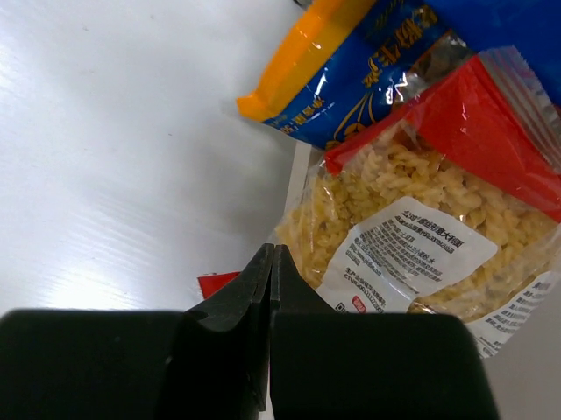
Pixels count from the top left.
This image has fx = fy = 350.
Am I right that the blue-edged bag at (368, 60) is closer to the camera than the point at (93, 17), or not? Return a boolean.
true

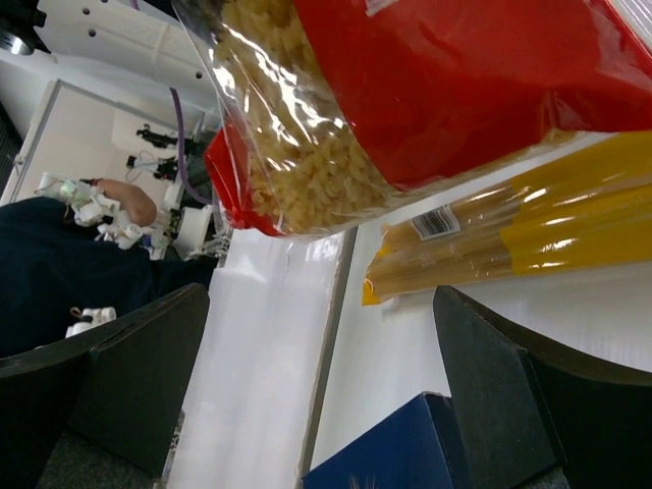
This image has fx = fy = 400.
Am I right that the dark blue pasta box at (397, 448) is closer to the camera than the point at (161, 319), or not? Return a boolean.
false

